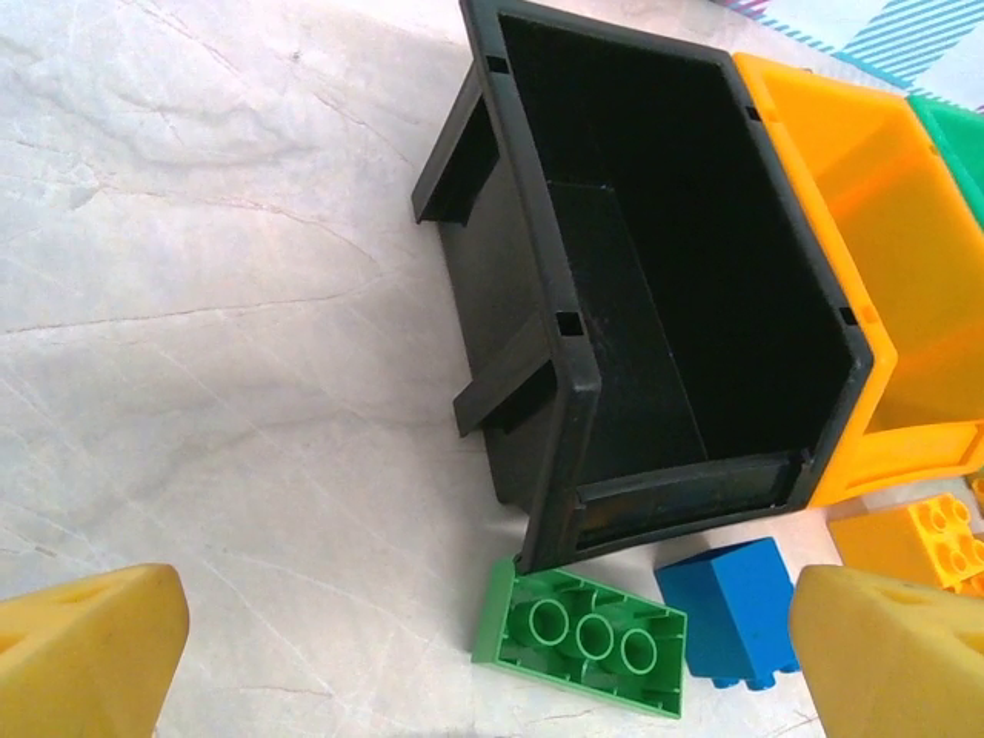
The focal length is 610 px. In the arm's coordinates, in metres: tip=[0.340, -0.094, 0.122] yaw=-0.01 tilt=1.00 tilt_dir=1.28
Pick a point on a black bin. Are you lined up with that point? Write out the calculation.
Black bin: pixel (508, 400)
Where the gripper would land if it went straight down: (346, 644)
Gap right in the picture ≈ 0.033 m
Gap up in the picture ≈ 0.065 m
Picture right, in the arm's axes = (cos(yaw), sin(yaw)) = (cos(-0.01), sin(-0.01)) = (1.000, -0.010)
Picture up, in the arm's axes = (-sin(yaw), cos(yaw)) = (0.010, 1.000)
Move = gap right · picture right + gap up · picture up = 0.033 · (1.000, -0.010) + 0.065 · (0.010, 1.000) = (0.034, 0.065) m
Target = tip + move = (0.340, -0.094) + (0.034, 0.065) = (0.374, -0.029) m
Distance to move = √(0.034² + 0.065²) = 0.073 m
Lined up (within 0.02 m)? 0.073 ≥ 0.02, so no
